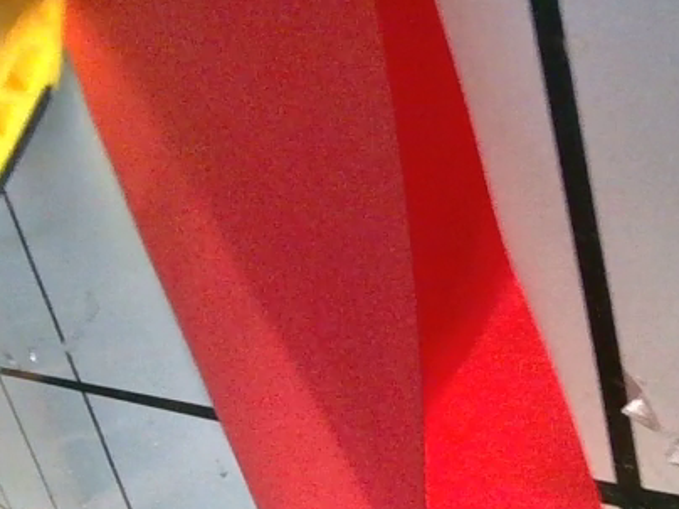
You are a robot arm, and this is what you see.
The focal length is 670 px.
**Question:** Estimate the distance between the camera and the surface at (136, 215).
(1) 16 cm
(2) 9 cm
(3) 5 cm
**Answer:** (1)

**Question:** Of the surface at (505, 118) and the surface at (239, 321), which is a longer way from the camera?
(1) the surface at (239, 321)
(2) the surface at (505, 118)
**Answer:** (1)

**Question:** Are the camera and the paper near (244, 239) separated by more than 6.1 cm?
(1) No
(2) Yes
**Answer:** (2)

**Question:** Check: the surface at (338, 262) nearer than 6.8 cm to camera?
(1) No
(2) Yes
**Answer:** (1)

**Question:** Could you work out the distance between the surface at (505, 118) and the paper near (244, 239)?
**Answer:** 6 cm

